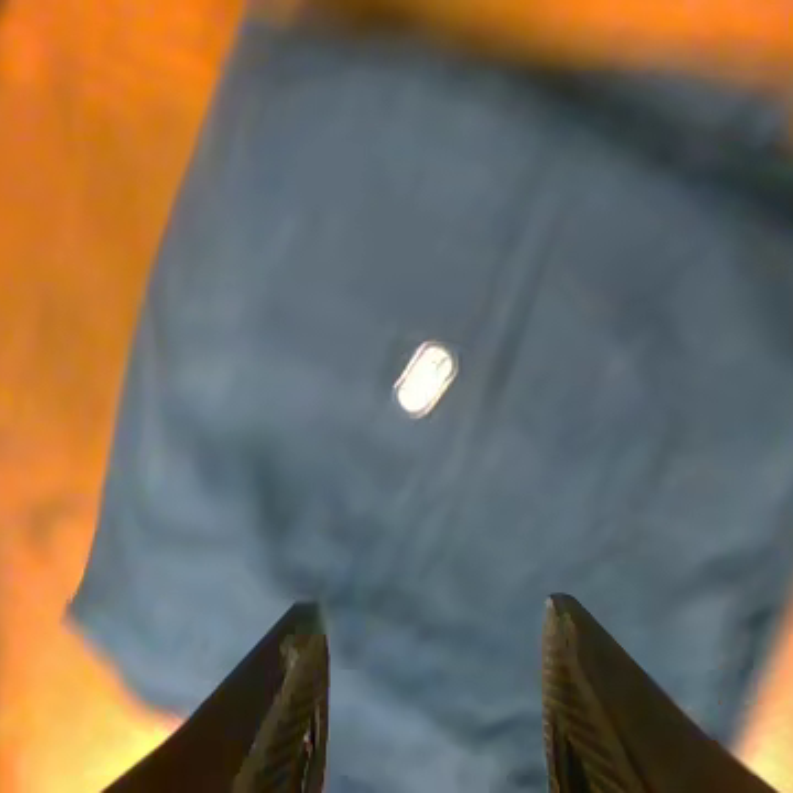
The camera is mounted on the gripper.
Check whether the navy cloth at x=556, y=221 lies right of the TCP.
Yes
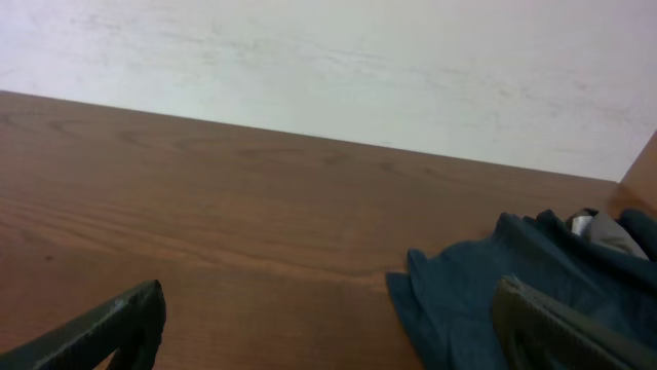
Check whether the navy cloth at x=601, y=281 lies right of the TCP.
Yes
